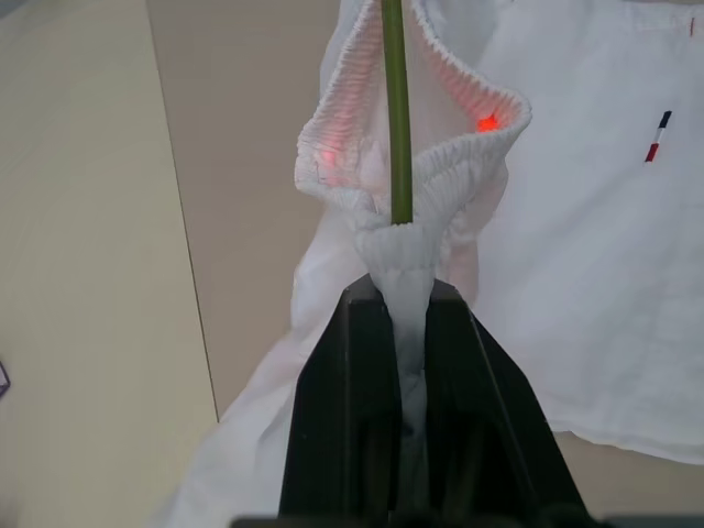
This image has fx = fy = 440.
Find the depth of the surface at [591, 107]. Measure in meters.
0.243 meters.
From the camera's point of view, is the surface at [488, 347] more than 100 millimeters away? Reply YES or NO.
NO.
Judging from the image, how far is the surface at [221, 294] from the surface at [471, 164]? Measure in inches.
My estimate is 9.4 inches.
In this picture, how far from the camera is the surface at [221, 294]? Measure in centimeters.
Looks like 29.6 centimeters.
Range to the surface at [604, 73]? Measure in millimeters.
About 243 millimeters from the camera.
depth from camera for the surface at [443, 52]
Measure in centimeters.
10.8 centimeters, roughly.
